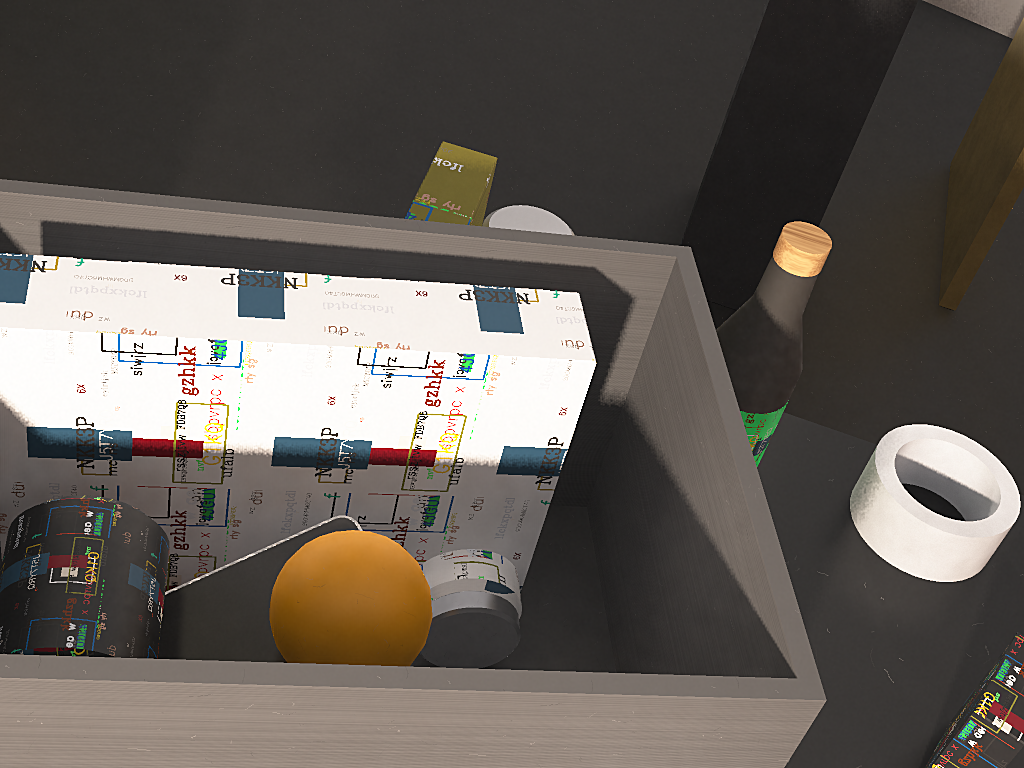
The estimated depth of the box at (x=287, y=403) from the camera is 69.6 cm.
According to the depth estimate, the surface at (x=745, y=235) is 235.2 cm from the camera.
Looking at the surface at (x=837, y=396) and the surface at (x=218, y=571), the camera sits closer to the surface at (x=218, y=571).
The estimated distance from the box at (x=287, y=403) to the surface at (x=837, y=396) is 177.8 cm.
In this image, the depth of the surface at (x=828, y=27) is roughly 208.2 cm.
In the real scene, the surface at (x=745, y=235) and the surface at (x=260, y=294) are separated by 175.4 cm, point to point.
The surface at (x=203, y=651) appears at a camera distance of 69.4 cm.
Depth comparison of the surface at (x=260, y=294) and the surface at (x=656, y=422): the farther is the surface at (x=656, y=422).
